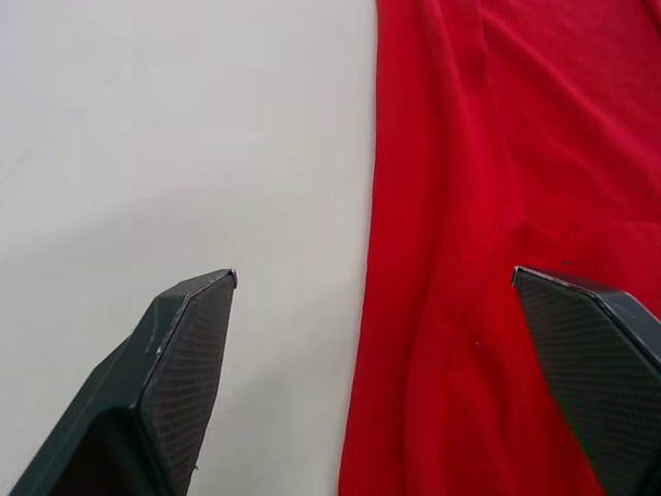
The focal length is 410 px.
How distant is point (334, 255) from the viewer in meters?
0.17

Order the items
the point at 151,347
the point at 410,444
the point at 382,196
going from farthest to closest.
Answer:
the point at 382,196 → the point at 410,444 → the point at 151,347

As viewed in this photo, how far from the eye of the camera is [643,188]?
17.4 centimetres

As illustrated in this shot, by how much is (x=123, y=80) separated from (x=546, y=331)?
25.7 cm

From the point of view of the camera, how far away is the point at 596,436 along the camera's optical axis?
0.225 feet

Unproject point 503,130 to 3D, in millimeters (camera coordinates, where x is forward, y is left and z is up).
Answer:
(198, -84, 57)

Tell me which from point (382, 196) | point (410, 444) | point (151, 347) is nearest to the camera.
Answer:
point (151, 347)

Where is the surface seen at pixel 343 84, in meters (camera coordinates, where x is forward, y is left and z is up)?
(0.226, -0.007, 0.090)

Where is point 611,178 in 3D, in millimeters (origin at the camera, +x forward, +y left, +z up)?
(179, -125, 31)

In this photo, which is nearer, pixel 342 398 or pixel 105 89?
pixel 342 398

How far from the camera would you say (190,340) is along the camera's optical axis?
7.0 centimetres

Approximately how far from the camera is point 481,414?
0.12 m

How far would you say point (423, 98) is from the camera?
0.21 meters

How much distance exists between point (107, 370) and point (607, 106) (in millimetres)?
242

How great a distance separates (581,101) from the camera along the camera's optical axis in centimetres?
19.9

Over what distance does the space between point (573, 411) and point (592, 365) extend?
0.01m

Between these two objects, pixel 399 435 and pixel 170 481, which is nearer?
pixel 170 481

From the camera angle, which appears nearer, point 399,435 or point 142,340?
point 142,340

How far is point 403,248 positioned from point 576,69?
152mm

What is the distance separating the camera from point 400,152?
19.3cm

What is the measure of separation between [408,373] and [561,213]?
100mm

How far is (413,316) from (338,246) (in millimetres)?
42

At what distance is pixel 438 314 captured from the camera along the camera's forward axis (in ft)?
0.47
